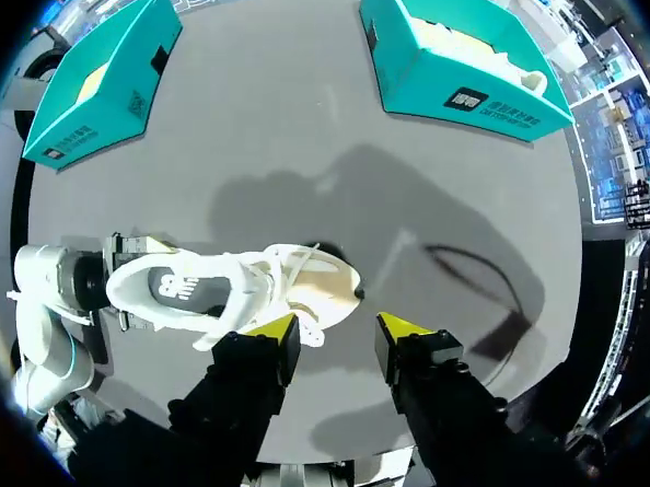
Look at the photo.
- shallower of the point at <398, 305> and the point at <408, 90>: point at <408, 90>
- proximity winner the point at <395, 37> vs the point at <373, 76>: point at <395, 37>
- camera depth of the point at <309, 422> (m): 0.292
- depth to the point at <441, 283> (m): 0.305
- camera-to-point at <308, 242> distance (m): 0.292
